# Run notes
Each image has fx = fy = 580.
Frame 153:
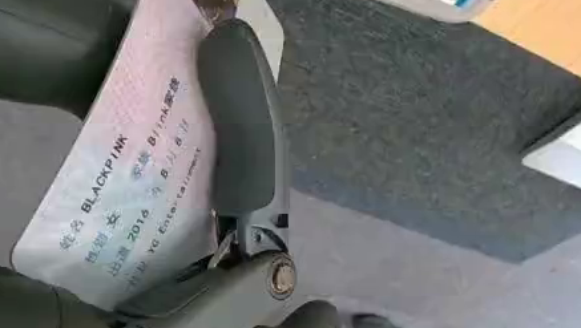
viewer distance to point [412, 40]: 1.21 m
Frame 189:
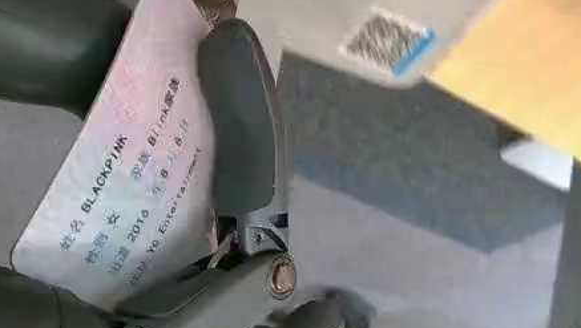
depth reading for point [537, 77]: 0.25 m
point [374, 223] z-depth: 1.90 m
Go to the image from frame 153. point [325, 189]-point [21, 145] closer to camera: Point [21, 145]
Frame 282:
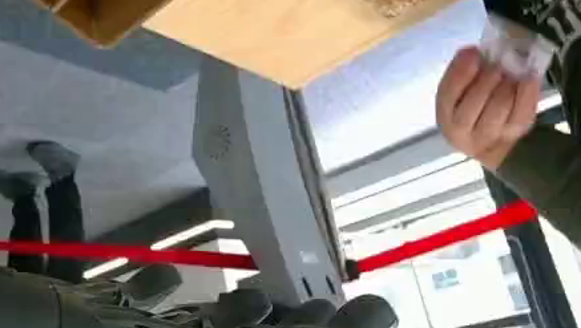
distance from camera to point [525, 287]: 3.18 m
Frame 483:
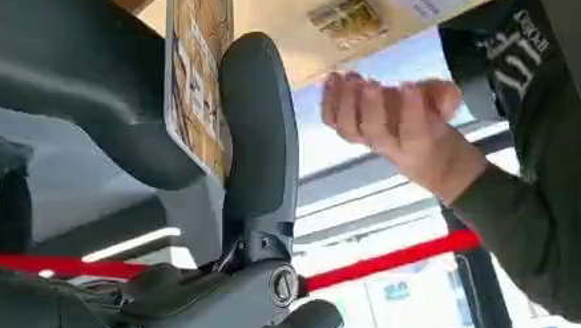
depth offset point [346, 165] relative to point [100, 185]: 0.57 m
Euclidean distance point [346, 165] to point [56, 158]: 1.80 m
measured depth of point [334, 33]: 0.58 m
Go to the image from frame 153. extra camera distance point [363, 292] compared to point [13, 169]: 0.68 m
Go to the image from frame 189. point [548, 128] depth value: 0.27 m
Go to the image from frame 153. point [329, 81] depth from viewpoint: 1.30 m
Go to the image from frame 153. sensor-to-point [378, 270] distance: 2.02 m
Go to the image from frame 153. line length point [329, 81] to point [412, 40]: 0.20 m
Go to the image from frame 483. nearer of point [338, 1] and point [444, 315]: Point [338, 1]
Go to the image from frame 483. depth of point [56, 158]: 2.64 m
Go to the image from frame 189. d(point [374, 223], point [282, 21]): 1.75 m
